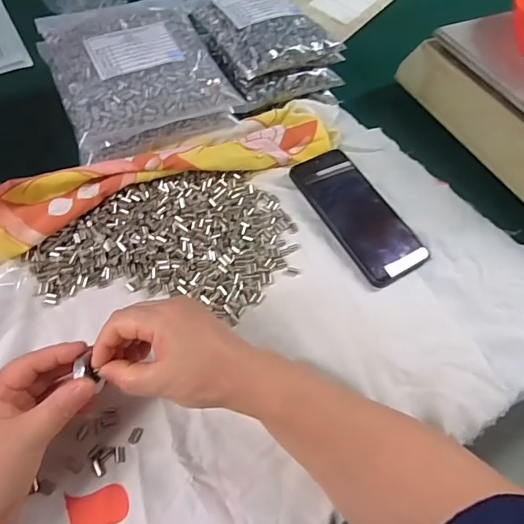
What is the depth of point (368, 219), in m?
0.47
